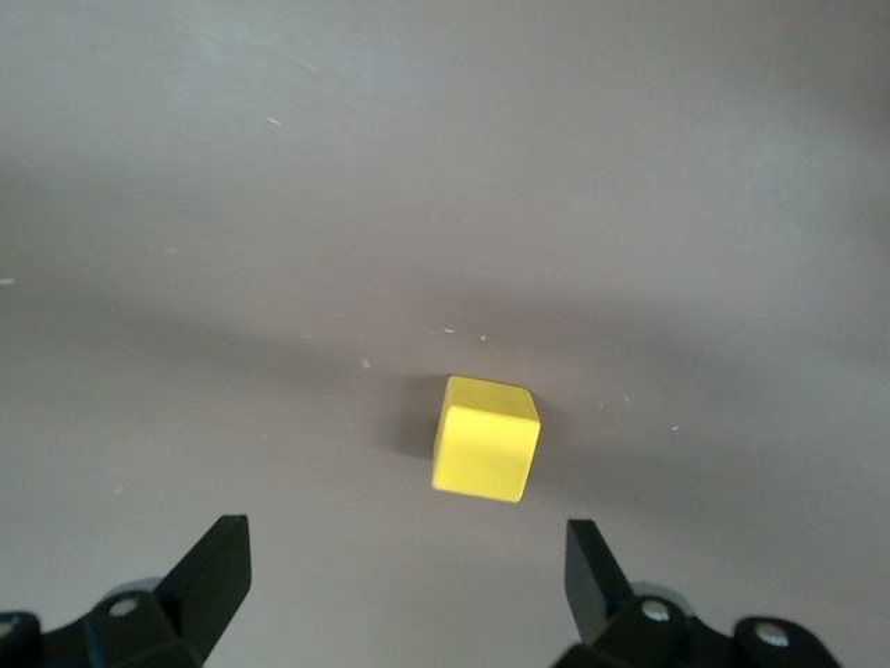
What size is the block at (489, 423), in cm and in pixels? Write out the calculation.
True span ≈ 6.5 cm
Edge pixels: (477, 496), (496, 383)
Span in pixels = sqrt((496 - 477)^2 + (496 - 383)^2) = 115 px
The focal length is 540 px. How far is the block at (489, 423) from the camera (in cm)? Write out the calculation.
Distance = focal length * true span / span in pixels = 540 * 6.5 / 115 = 30.5 cm
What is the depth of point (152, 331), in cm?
32.3
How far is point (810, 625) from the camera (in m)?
0.371
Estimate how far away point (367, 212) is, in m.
0.300
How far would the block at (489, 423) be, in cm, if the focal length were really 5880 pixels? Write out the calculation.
Distance = focal length * true span / span in pixels = 5880 * 6.5 / 115 = 332.3 cm
